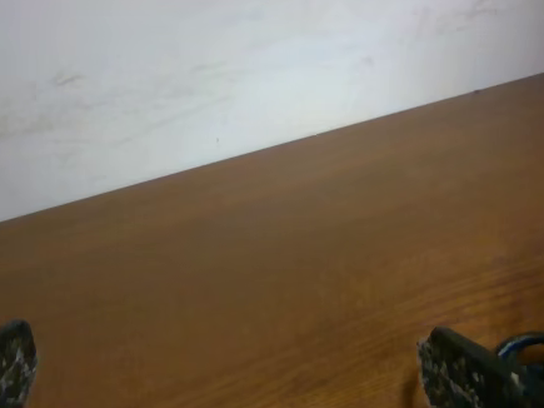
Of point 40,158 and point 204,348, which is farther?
point 40,158

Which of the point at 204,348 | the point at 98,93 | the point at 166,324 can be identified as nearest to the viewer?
the point at 204,348

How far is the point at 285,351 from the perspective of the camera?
1.024 feet

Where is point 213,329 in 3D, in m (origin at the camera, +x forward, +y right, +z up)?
(0.339, -0.050, -0.106)

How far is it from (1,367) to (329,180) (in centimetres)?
48.4

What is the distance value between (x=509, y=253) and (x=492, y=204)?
0.275ft

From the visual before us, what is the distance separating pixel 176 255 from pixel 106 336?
0.385 ft

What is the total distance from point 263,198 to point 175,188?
142 mm

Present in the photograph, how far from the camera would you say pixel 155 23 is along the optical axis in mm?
531

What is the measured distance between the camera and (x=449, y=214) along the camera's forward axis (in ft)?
1.443

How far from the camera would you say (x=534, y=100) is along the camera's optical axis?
0.680 metres

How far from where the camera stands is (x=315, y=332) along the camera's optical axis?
325 mm

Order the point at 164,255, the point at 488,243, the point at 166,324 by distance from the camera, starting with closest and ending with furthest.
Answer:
the point at 166,324 → the point at 488,243 → the point at 164,255

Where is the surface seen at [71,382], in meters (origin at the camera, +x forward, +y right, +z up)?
(0.307, -0.158, -0.141)

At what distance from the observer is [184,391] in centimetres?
29.0

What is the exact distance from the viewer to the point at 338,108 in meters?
0.681

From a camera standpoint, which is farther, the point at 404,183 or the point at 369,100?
the point at 369,100

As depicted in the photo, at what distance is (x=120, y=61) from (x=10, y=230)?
0.281 m

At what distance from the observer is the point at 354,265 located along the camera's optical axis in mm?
389

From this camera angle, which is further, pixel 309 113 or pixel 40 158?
pixel 309 113

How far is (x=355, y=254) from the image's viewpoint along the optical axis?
15.81 inches

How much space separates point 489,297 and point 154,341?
27.4 centimetres

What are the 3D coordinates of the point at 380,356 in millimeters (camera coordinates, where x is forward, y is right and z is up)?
(299, 77, -109)
